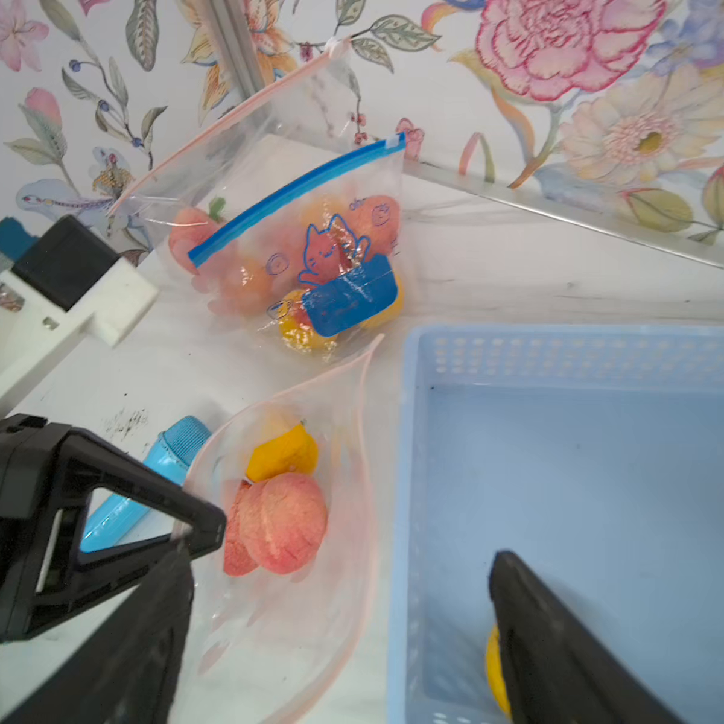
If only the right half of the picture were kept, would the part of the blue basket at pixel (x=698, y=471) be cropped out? no
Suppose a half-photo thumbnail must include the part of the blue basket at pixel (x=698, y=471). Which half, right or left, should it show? right
